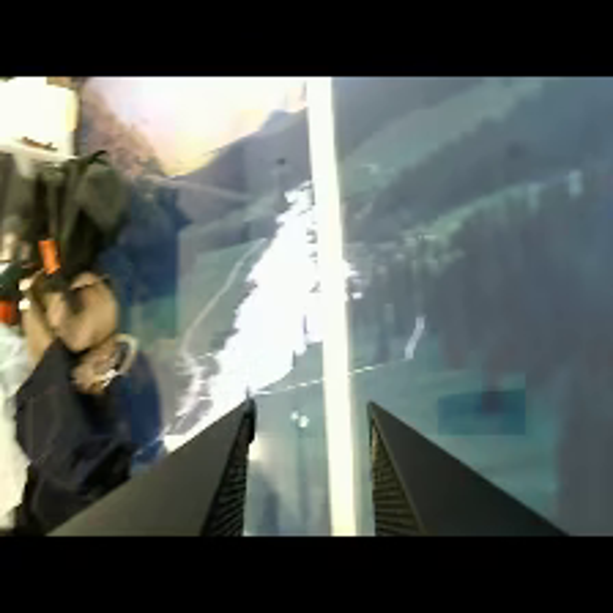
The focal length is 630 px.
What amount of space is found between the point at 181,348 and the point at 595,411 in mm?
436

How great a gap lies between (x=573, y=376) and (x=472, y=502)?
0.31 metres

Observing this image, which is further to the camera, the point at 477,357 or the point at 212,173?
the point at 212,173

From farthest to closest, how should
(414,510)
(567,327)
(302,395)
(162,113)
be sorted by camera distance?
(162,113) > (302,395) > (567,327) > (414,510)

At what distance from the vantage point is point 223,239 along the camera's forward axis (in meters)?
0.66

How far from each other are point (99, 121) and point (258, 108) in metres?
0.37

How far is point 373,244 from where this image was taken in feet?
1.71

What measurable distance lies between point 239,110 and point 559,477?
465mm

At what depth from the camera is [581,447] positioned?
1.229 ft

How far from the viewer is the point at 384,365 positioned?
50.1 centimetres

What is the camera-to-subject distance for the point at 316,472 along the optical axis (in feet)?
1.75

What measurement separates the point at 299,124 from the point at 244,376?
0.24 m

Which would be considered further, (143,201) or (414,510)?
(143,201)

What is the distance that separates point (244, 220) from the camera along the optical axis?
2.070ft

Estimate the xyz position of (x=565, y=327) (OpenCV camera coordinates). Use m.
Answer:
(0.186, -0.008, 0.391)

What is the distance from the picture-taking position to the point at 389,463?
0.470ft

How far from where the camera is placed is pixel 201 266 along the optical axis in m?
0.68

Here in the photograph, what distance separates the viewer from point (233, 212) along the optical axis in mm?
645

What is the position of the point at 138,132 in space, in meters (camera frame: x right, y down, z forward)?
(-0.165, -0.268, 0.808)

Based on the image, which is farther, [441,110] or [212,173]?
[212,173]

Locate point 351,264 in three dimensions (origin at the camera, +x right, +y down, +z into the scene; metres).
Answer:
(0.073, -0.065, 0.535)

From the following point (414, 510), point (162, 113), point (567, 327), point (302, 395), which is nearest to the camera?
point (414, 510)

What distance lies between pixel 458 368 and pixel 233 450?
33.8 cm
